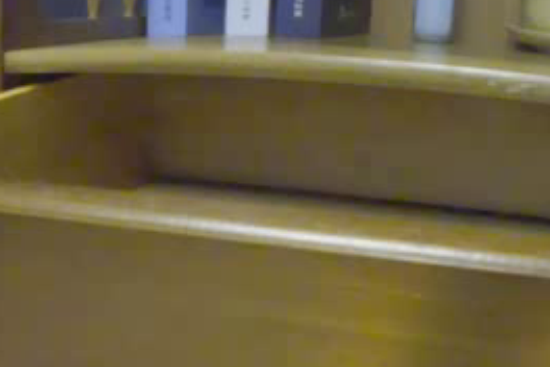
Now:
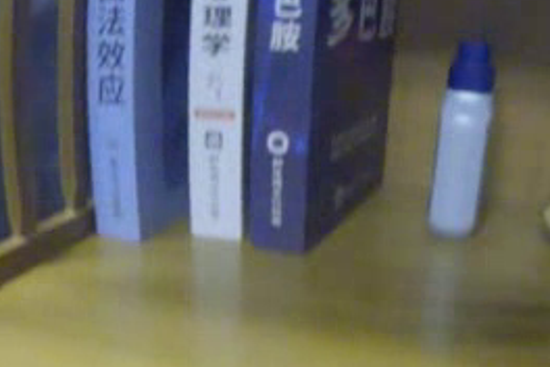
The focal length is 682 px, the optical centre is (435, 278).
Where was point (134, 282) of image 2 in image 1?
[181, 52]
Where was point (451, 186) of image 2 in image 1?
[431, 1]
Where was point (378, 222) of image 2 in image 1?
[371, 40]
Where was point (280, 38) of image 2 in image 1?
out of view
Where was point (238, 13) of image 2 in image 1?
out of view
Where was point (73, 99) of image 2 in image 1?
out of view
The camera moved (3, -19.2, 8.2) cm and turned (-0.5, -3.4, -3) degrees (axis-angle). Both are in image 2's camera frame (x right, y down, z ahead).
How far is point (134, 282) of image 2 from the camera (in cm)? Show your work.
Match in image 1: (181, 52)
Lens distortion: too large to triangulate
Depth by eye ≈ 33.4 cm
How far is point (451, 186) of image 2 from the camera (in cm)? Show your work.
Match in image 1: (431, 1)
Lens distortion: too large to triangulate
Depth by eye ≈ 43.2 cm
